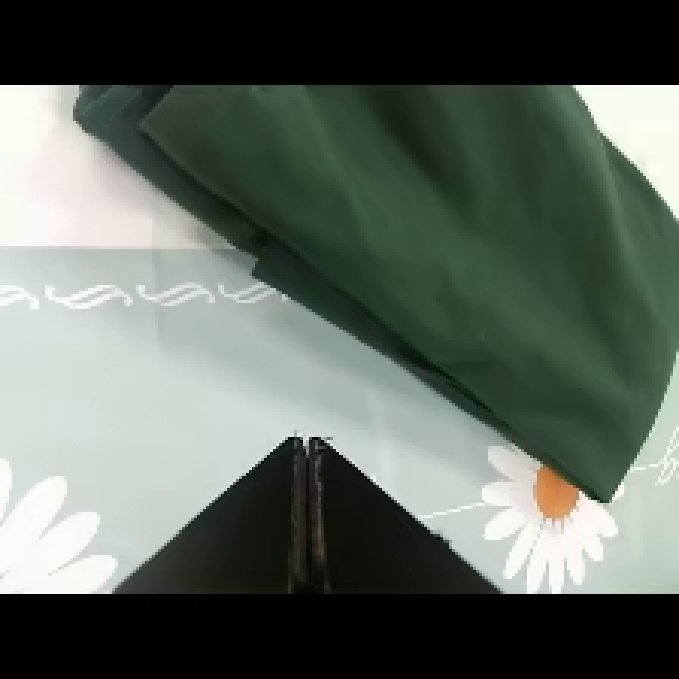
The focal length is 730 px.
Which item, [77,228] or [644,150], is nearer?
[77,228]

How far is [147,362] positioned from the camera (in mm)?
284

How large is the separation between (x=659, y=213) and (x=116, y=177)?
1.068ft

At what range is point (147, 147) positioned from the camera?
0.28 meters

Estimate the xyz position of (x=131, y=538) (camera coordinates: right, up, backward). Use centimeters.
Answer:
(-7.2, -7.3, -28.2)

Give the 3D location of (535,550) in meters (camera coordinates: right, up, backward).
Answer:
(0.120, -0.109, -0.400)

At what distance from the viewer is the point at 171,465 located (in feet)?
0.95

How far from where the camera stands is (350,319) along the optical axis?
13.06 inches

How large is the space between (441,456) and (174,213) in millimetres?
176

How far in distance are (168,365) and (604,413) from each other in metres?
0.24

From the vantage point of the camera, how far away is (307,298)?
1.050ft

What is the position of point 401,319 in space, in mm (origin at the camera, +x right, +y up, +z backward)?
(39, 14, -331)

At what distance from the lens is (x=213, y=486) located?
0.30 meters

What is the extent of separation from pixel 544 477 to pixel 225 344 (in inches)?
8.07

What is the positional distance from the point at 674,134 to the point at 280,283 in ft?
0.97

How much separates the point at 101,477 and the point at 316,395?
0.324ft

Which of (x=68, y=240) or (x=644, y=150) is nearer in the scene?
(x=68, y=240)

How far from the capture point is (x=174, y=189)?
287mm

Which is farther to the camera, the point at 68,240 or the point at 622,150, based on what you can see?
the point at 622,150

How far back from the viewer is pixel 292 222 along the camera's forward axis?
0.973ft

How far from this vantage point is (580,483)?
0.41m
